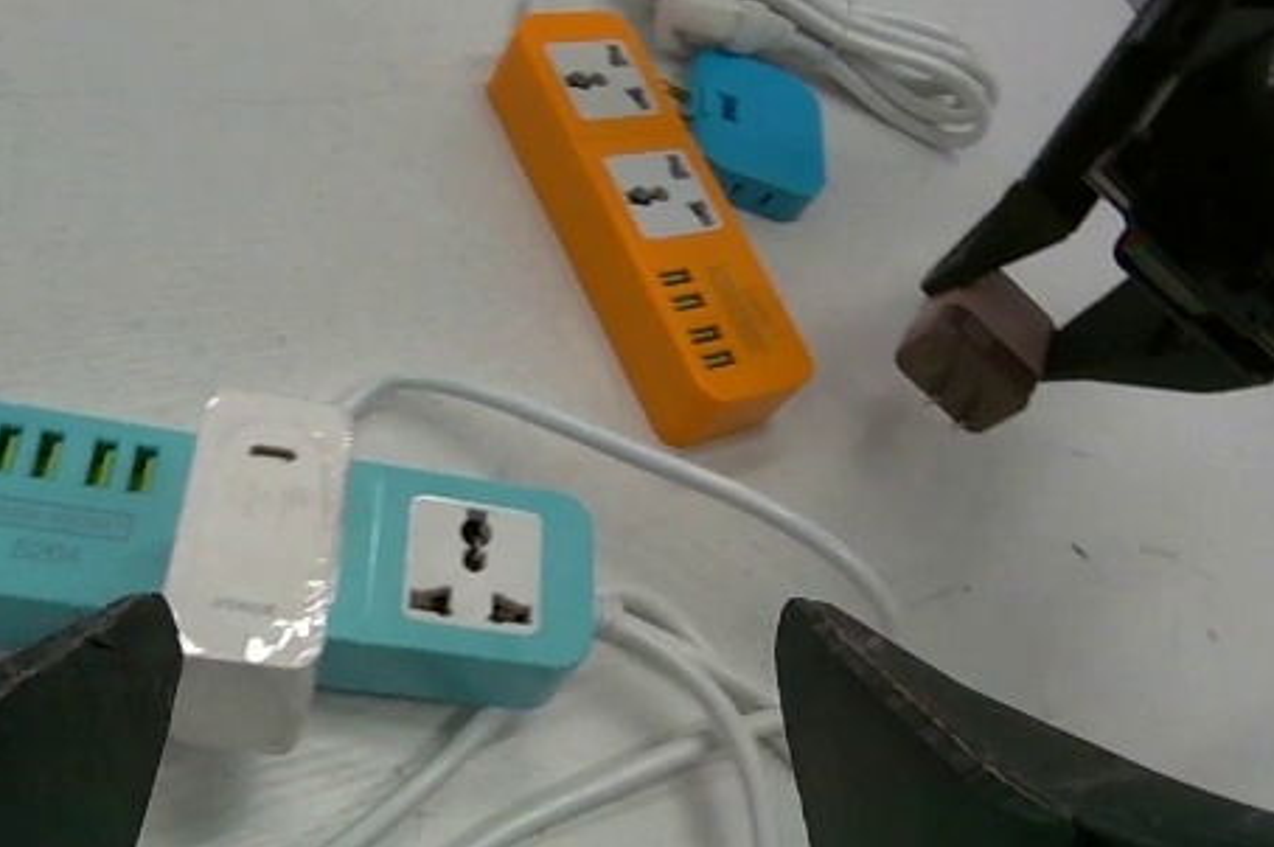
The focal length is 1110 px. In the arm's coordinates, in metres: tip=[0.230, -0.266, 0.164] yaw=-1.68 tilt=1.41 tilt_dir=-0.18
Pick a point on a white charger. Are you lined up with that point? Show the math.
White charger: pixel (256, 553)
Spot straight below the gripper: (258, 843)
Gap right in the image ≈ -0.022 m
Gap up in the image ≈ 0.030 m
Image right, in the arm's axes = (cos(yaw), sin(yaw)) = (cos(-1.68), sin(-1.68)) = (-0.109, -0.994)
Image up, in the arm's axes = (-sin(yaw), cos(yaw)) = (0.994, -0.109)
Move = gap right × image right + gap up × image up = -0.022 × (-0.109, -0.994) + 0.030 × (0.994, -0.109) = (0.032, 0.019) m
Target = tip + move = (0.230, -0.266) + (0.032, 0.019) = (0.262, -0.247) m
Distance to move = √(0.032² + 0.019²) = 0.037 m
Lined up (within 0.02 m)? 0.037 ≥ 0.02, so no
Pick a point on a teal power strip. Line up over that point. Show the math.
Teal power strip: pixel (43, 517)
Spot straight below the gripper: (258, 843)
Gap right in the image ≈ -0.063 m
Gap up in the image ≈ 0.060 m
Image right, in the arm's axes = (cos(yaw), sin(yaw)) = (cos(-1.68), sin(-1.68)) = (-0.109, -0.994)
Image up, in the arm's axes = (-sin(yaw), cos(yaw)) = (0.994, -0.109)
Move = gap right × image right + gap up × image up = -0.063 × (-0.109, -0.994) + 0.060 × (0.994, -0.109) = (0.067, 0.056) m
Target = tip + move = (0.230, -0.266) + (0.067, 0.056) = (0.297, -0.210) m
Distance to move = √(0.067² + 0.056²) = 0.087 m
Lined up before moving (within 0.02 m)? 0.087 ≥ 0.02, so no
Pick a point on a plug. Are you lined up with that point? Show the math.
Plug: pixel (753, 113)
Spot straight below the gripper: (258, 843)
Gap right in the image ≈ 0.152 m
Gap up in the image ≈ 0.283 m
Image right, in the arm's axes = (cos(yaw), sin(yaw)) = (cos(-1.68), sin(-1.68)) = (-0.109, -0.994)
Image up, in the arm's axes = (-sin(yaw), cos(yaw)) = (0.994, -0.109)
Move = gap right × image right + gap up × image up = 0.152 × (-0.109, -0.994) + 0.283 × (0.994, -0.109) = (0.265, -0.182) m
Target = tip + move = (0.230, -0.266) + (0.265, -0.182) = (0.495, -0.448) m
Distance to move = √(0.265² + (-0.182)²) = 0.321 m
Lined up (within 0.02 m)? 0.321 ≥ 0.02, so no
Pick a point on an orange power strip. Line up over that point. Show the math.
Orange power strip: pixel (711, 349)
Spot straight below the gripper: (258, 843)
Gap right in the image ≈ 0.116 m
Gap up in the image ≈ 0.154 m
Image right, in the arm's axes = (cos(yaw), sin(yaw)) = (cos(-1.68), sin(-1.68)) = (-0.109, -0.994)
Image up, in the arm's axes = (-sin(yaw), cos(yaw)) = (0.994, -0.109)
Move = gap right × image right + gap up × image up = 0.116 × (-0.109, -0.994) + 0.154 × (0.994, -0.109) = (0.140, -0.132) m
Target = tip + move = (0.230, -0.266) + (0.140, -0.132) = (0.370, -0.398) m
Distance to move = √(0.140² + (-0.132)²) = 0.192 m
Lined up before moving (within 0.02 m)? 0.192 ≥ 0.02, so no
